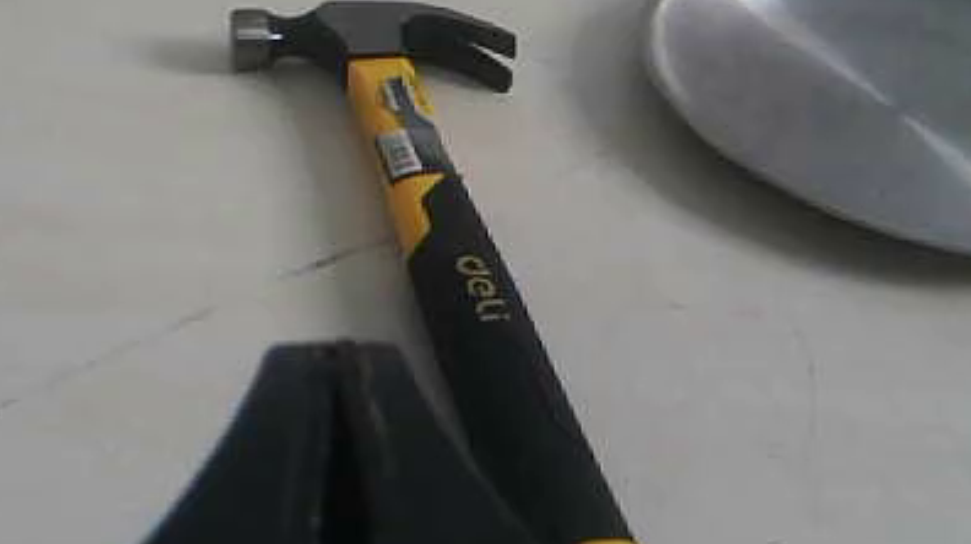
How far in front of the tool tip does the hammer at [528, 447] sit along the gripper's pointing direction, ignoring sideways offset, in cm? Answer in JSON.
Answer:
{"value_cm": 14.9}
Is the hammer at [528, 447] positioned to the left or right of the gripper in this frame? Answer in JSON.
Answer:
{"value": "right"}
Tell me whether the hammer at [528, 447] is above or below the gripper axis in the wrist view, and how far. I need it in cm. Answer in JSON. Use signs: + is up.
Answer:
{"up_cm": -11.1}
